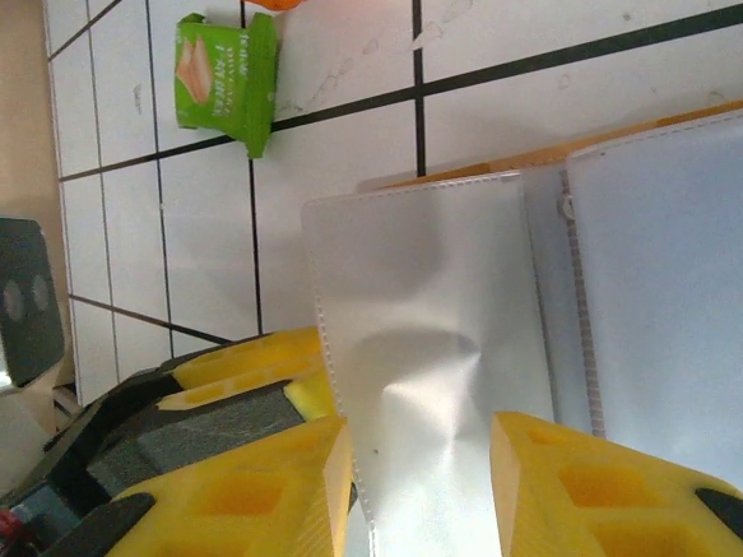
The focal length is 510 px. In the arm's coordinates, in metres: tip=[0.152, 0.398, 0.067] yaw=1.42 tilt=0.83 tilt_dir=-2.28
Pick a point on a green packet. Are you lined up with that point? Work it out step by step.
Green packet: pixel (224, 65)
Where the gripper would land, going straight down: (539, 384)
Error right in the image ~ -0.134 m
Error up in the image ~ 0.106 m
Image right, in the arm's axes = (cos(yaw), sin(yaw)) = (cos(1.42), sin(1.42)) = (0.150, 0.989)
Image up, in the arm's axes = (-sin(yaw), cos(yaw)) = (-0.989, 0.150)
Move = error right * image right + error up * image up = -0.134 * (0.150, 0.989) + 0.106 * (-0.989, 0.150) = (-0.125, -0.117) m
Target = tip + move = (0.152, 0.398) + (-0.125, -0.117) = (0.027, 0.281) m
Distance to move = sqrt((-0.125)**2 + (-0.117)**2) = 0.171 m
Lined up (within 0.02 m)? 0.171 >= 0.02, so no
